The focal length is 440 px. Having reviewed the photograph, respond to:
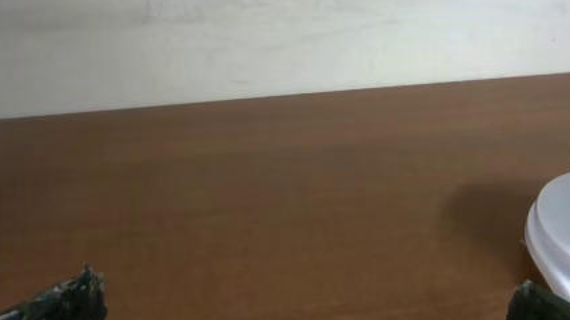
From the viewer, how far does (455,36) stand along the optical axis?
59.5 cm

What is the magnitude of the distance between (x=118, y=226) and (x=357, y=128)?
0.941ft

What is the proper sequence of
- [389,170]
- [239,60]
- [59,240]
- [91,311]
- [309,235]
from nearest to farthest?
[91,311] → [309,235] → [59,240] → [389,170] → [239,60]

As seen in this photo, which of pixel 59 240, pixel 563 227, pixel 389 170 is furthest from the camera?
pixel 389 170

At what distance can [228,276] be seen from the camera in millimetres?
342

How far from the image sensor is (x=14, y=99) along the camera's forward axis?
0.64 meters

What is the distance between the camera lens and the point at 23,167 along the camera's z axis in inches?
20.52

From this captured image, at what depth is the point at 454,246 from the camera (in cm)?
34.4

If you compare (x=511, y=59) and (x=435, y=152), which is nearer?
(x=435, y=152)

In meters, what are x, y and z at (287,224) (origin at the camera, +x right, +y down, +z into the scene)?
(0.003, 0.057, 0.388)

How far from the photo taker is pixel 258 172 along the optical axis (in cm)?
46.6

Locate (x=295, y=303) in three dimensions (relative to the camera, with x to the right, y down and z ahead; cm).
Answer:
(0.8, 10.3, 31.3)

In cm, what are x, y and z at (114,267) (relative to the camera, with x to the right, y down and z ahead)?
(-13.9, 8.8, 36.4)

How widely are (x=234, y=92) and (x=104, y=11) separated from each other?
198 mm

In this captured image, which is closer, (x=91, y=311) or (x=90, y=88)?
(x=91, y=311)

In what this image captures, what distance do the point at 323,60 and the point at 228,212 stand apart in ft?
0.97

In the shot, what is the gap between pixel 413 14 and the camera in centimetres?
57.8

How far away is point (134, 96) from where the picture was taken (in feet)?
2.09

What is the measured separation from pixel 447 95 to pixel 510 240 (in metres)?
0.29

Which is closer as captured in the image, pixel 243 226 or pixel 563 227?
pixel 563 227

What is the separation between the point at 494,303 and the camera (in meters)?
0.29

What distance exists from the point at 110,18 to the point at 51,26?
79 mm

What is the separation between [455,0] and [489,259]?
1.276 ft
